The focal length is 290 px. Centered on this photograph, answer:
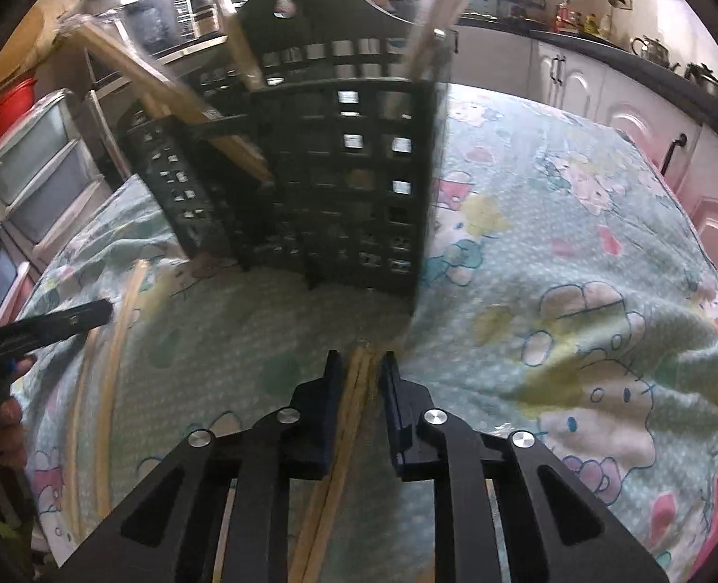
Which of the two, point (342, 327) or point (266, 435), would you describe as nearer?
point (266, 435)

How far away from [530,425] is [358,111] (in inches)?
5.26

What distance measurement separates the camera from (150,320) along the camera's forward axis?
15.5cm

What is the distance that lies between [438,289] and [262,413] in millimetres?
105

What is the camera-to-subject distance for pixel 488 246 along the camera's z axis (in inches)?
6.20

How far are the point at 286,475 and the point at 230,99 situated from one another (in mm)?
173

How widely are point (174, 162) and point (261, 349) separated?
10.8 cm

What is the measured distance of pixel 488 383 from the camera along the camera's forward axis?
11.2 cm

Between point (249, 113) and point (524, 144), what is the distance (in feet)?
0.939

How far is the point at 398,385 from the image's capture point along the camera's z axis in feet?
0.315

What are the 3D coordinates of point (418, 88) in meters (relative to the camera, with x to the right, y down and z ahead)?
(0.016, -0.054, 0.063)

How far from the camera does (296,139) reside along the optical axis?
8.9 centimetres

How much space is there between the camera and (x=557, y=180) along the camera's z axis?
0.202 m

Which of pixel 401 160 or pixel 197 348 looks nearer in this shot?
pixel 401 160

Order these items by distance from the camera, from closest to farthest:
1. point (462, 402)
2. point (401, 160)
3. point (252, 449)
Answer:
1. point (252, 449)
2. point (401, 160)
3. point (462, 402)

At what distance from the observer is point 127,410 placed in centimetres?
11.8

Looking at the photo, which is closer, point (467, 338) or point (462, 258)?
point (467, 338)

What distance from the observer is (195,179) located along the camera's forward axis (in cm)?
12.4

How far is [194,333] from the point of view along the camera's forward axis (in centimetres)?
14.6

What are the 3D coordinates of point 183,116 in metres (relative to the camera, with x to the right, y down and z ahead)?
(-0.078, -0.077, 0.093)

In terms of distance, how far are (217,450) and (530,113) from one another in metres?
0.491

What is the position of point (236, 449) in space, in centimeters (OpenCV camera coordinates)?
(-3.4, 4.4, 6.7)

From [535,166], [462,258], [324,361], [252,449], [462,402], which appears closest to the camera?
[252,449]
